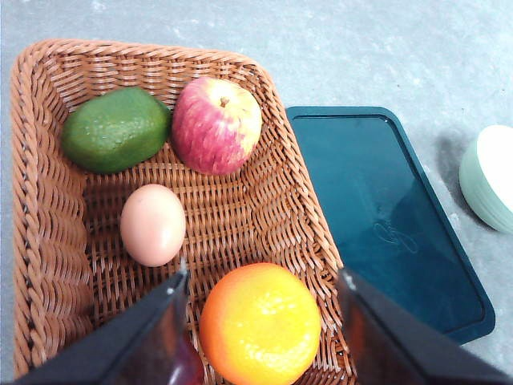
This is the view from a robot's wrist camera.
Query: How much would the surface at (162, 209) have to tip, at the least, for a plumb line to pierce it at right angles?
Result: 9 deg
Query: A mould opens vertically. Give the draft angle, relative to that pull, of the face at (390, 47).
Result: 90 deg
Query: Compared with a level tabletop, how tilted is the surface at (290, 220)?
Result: 64 deg
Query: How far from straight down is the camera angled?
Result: 34 deg
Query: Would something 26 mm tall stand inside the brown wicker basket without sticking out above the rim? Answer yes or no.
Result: Yes
